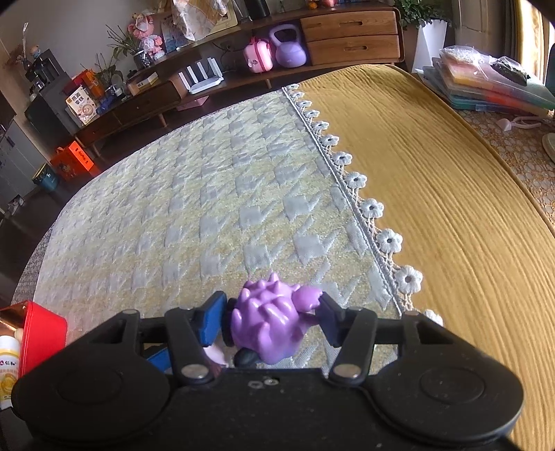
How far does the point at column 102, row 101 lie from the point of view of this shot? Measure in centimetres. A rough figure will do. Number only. 156
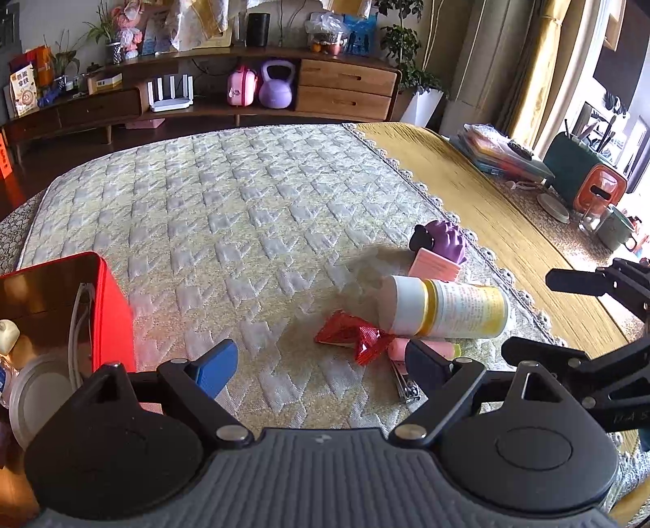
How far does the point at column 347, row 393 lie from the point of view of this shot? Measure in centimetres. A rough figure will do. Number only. 20
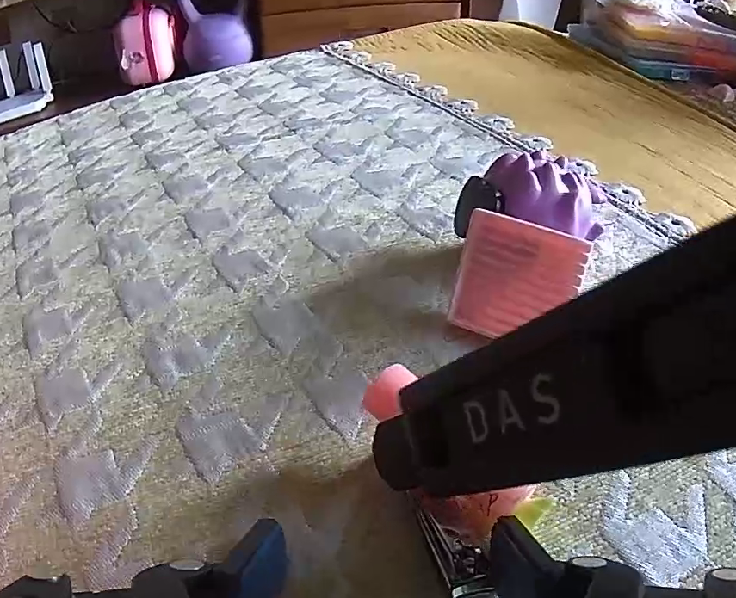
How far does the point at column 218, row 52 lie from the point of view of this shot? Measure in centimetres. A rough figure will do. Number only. 148
